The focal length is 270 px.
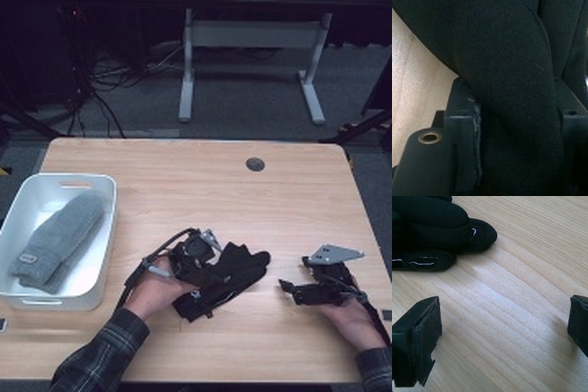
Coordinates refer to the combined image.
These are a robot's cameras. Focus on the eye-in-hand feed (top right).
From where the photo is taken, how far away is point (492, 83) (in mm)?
85

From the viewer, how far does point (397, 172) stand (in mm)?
61

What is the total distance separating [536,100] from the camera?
83 mm

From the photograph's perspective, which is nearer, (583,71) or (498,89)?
(498,89)

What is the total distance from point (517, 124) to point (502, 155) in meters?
0.012

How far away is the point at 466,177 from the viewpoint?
0.281 ft

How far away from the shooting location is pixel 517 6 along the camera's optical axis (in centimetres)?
8.6

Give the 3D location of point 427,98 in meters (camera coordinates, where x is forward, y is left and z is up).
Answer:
(0.114, 0.026, 0.000)

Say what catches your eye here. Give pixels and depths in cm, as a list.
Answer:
- black fabric [516, 63]: 8.4 cm

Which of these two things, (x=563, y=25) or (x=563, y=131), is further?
(x=563, y=25)

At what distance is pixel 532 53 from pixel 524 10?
14 millimetres

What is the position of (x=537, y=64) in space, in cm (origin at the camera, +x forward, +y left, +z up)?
(8.5, -1.5, 1.0)

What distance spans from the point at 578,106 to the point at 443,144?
0.043 m

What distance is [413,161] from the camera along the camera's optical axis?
6.5cm

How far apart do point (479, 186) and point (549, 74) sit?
0.142 feet

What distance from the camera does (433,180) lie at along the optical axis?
5.9 cm

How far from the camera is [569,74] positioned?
0.114m
